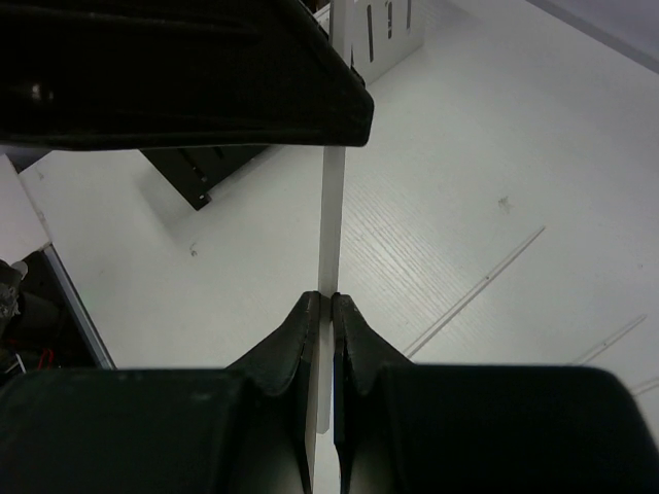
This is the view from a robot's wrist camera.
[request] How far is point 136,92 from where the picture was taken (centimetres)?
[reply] 8.8 centimetres.
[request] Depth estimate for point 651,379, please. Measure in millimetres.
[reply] 355 millimetres.
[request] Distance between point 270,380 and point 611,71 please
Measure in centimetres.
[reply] 59.4 centimetres.
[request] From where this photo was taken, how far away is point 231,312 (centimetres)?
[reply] 43.8 centimetres.
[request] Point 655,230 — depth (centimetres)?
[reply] 40.4 centimetres.
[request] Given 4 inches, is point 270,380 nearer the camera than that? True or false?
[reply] True.
